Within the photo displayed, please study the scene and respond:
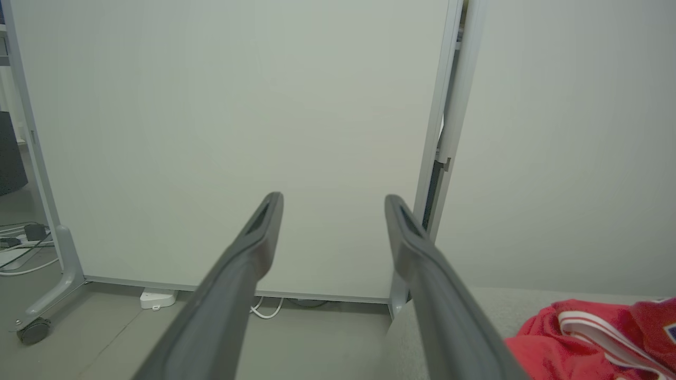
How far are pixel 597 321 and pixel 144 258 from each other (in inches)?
36.37

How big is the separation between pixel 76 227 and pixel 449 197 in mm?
1004

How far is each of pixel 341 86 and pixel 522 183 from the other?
49.0cm

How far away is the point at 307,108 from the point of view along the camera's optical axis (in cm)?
57.3

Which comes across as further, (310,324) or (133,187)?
(310,324)

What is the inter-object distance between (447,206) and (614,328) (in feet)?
1.421

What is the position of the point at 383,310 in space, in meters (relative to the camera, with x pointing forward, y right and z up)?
(0.794, 0.150, -0.379)

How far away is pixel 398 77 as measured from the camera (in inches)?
21.57

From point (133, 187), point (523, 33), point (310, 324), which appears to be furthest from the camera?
point (310, 324)

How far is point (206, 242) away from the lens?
0.689 m

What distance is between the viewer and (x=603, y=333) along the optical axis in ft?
0.726

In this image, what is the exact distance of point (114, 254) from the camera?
0.709 m

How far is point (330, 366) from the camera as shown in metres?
0.620

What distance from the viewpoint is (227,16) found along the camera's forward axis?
51.8 cm

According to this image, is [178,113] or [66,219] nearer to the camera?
[178,113]

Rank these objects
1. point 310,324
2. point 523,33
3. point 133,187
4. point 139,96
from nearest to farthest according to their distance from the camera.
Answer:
point 523,33, point 139,96, point 133,187, point 310,324

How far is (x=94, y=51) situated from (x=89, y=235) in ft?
1.585

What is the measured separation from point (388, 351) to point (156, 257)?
2.171 feet

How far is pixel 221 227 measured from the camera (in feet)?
2.212

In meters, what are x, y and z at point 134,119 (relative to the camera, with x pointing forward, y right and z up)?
(0.588, -0.467, 0.160)

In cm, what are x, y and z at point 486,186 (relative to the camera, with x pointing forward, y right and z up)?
(62.0, 36.6, 0.5)

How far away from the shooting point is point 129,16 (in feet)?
1.702
